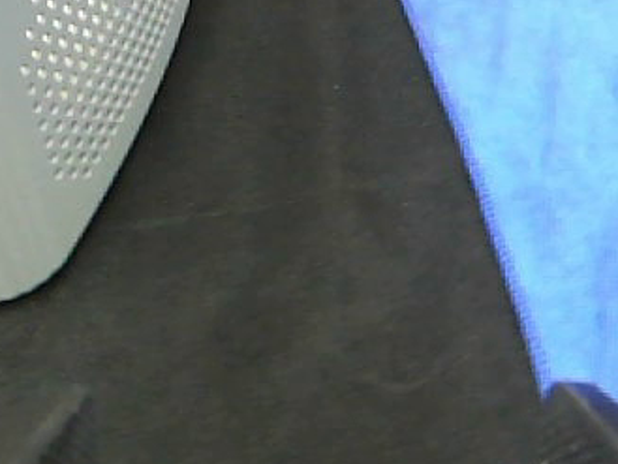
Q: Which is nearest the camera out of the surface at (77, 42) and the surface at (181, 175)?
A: surface at (77, 42)
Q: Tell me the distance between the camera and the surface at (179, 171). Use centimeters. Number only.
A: 49.0
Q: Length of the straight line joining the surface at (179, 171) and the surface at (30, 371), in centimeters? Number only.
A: 13.1
